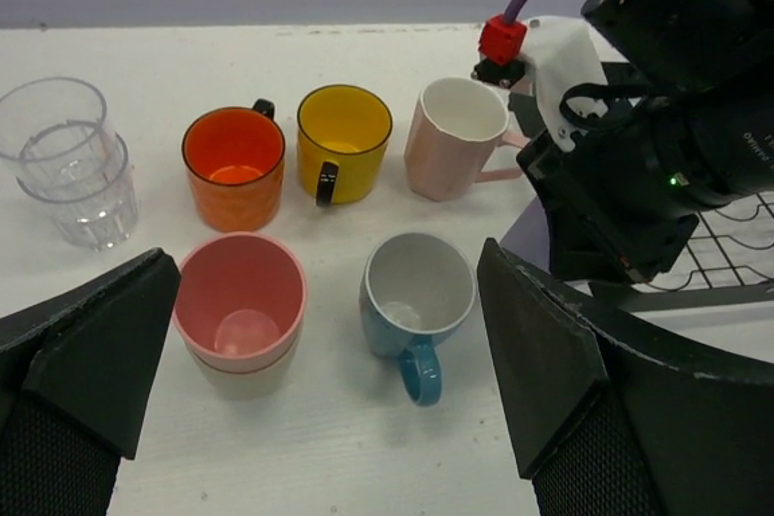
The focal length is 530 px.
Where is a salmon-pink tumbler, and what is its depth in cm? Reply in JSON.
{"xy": [243, 290], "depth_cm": 37.1}
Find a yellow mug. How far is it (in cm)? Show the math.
Position in the image: (346, 122)
Endpoints: (344, 85), (344, 202)
Apparent size = 202 - 85 = 117 px
Real size: about 11.2 cm
Distance from the camera = focal length * real size / apparent size = 530 * 11.2 / 117 = 50.7 cm
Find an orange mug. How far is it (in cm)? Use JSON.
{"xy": [234, 143], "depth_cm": 49.4}
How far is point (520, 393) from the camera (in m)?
0.116
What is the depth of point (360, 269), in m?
0.487
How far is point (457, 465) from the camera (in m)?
0.400
